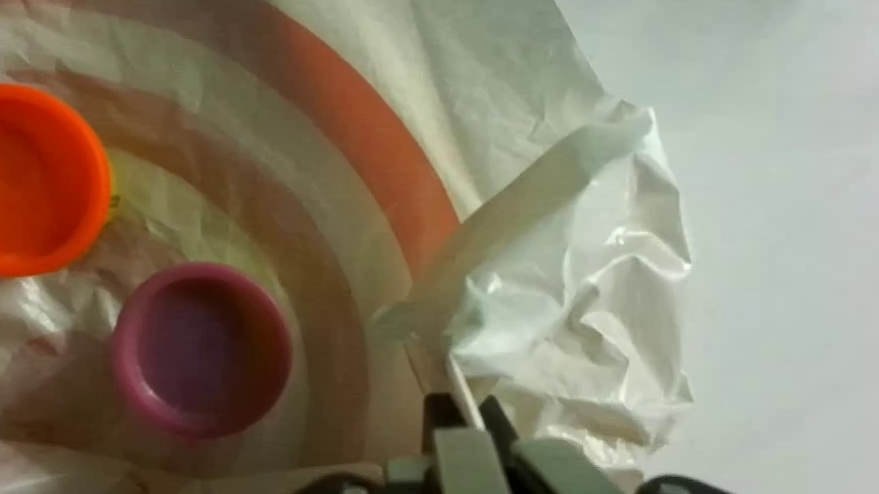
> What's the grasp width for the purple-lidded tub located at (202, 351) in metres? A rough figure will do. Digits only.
0.05
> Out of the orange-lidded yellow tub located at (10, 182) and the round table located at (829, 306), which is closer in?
orange-lidded yellow tub
